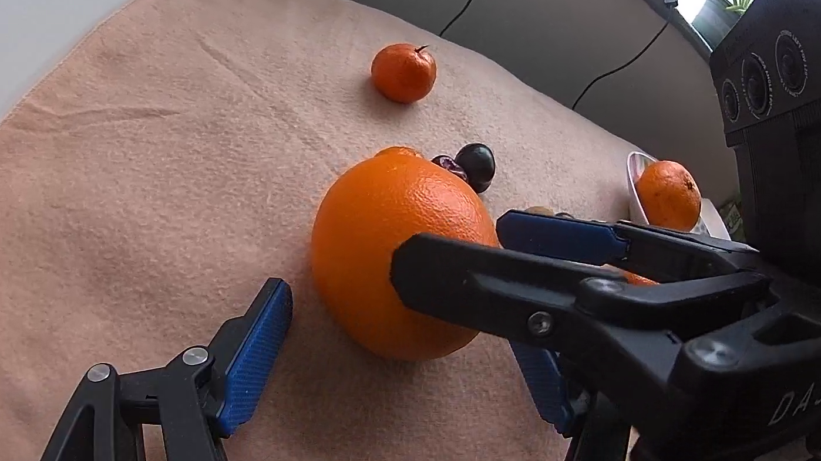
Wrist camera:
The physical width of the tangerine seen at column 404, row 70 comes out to 40 millimetres.
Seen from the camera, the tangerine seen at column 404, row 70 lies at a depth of 208 millimetres.
